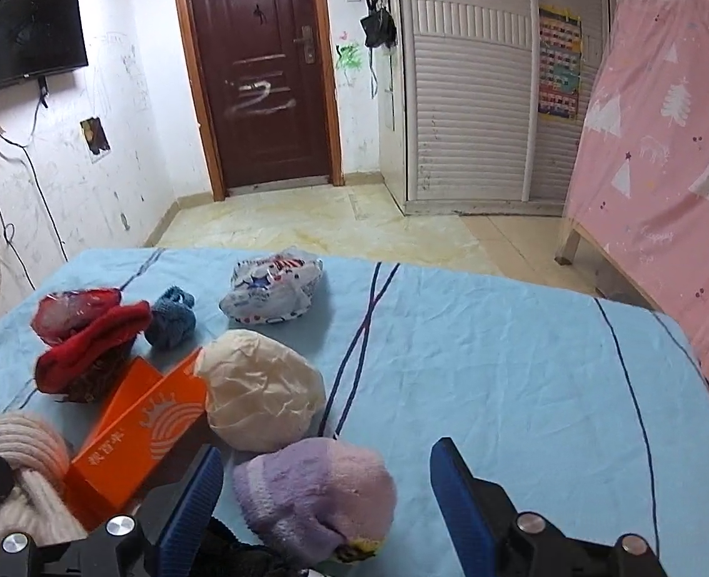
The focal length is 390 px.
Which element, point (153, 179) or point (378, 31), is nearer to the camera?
point (378, 31)

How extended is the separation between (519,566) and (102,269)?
0.378 metres

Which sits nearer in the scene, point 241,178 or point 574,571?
point 574,571

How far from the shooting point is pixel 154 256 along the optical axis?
0.320 m

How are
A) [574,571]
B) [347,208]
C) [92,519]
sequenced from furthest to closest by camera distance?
[347,208], [92,519], [574,571]

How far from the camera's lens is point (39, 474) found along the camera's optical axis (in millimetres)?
89

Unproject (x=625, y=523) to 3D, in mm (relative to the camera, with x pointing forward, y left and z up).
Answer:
(116, -127, -97)

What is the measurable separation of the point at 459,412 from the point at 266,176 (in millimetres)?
2630

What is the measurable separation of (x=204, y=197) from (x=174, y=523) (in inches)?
109.68

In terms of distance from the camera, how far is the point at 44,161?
1044 millimetres

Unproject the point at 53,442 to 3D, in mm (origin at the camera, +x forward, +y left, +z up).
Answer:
(105, 115, -54)

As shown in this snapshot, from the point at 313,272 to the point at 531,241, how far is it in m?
1.991

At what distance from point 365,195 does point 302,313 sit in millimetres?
2314

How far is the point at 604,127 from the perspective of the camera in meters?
1.280

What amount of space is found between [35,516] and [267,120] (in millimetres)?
2625

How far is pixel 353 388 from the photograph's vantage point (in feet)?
0.623

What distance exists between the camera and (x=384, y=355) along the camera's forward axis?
0.208 meters

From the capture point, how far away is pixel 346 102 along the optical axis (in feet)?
7.607

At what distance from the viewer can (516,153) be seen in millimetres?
2011

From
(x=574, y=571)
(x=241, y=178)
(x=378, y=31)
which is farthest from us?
(x=241, y=178)

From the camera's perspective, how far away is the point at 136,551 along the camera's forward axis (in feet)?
0.185

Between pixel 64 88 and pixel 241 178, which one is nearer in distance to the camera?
pixel 64 88

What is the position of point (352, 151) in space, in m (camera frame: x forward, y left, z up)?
(2.536, 0.002, 0.946)
